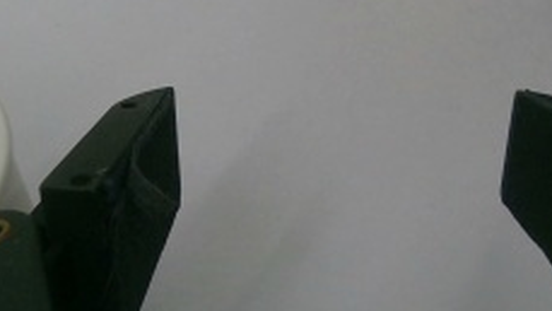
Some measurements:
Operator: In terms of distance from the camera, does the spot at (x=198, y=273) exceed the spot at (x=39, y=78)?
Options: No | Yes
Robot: No
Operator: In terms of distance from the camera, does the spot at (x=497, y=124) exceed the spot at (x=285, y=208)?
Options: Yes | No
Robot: Yes
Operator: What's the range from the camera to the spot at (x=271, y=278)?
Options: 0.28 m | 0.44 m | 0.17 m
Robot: 0.17 m
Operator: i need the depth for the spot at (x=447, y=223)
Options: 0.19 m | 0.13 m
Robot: 0.19 m
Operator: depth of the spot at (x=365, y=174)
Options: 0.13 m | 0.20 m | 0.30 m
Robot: 0.20 m
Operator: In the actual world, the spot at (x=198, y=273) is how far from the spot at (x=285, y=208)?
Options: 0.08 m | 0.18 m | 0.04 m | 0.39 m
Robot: 0.04 m
